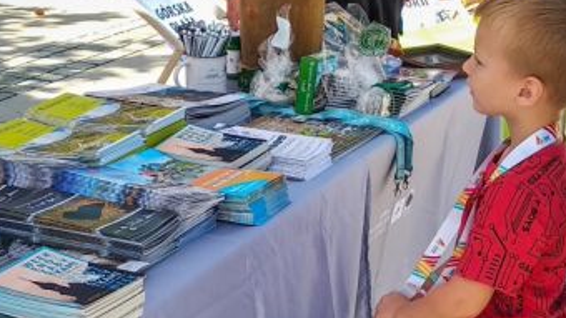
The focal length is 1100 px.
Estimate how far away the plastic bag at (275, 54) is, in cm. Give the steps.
Opposite edges: (282, 6), (282, 103)
Real size: about 27.1 cm
Size in pixels = 103 - 6 = 97 px
Distance = focal length * real size / size in pixels = 1100 * 27.1 / 97 = 307.3 cm
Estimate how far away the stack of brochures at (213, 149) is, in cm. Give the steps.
Opposite edges: (160, 144), (262, 163)
Real size: about 24.6 cm
Size in pixels = sqrt((262 - 160)^2 + (163 - 144)^2) = 104 px
Distance = focal length * real size / size in pixels = 1100 * 24.6 / 104 = 260.2 cm
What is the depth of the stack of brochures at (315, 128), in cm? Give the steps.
Opposite edges: (250, 120), (365, 142)
Real size: about 30.7 cm
Size in pixels = sqrt((365 - 250)^2 + (142 - 120)^2) = 117 px
Distance = focal length * real size / size in pixels = 1100 * 30.7 / 117 = 288.6 cm
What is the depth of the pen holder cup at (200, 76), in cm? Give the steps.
Opposite edges: (174, 75), (227, 75)
Real size: about 15.6 cm
Size in pixels = 227 - 174 = 53 px
Distance = focal length * real size / size in pixels = 1100 * 15.6 / 53 = 323.8 cm
